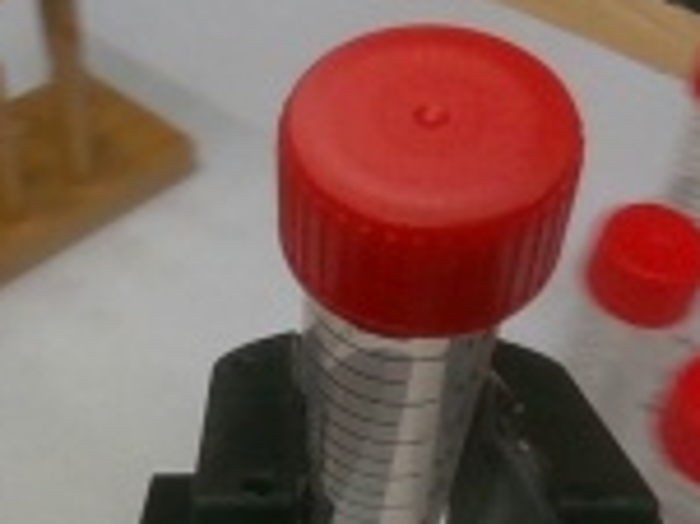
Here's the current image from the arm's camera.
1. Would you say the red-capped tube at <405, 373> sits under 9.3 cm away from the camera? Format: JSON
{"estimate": true}
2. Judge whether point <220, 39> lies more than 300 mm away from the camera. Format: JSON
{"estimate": true}
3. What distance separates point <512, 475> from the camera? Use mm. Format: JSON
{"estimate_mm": 80}
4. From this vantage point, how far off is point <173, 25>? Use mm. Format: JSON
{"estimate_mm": 461}
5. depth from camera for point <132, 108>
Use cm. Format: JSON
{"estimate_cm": 38.4}
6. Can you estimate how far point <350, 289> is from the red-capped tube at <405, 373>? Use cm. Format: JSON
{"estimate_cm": 1.6}
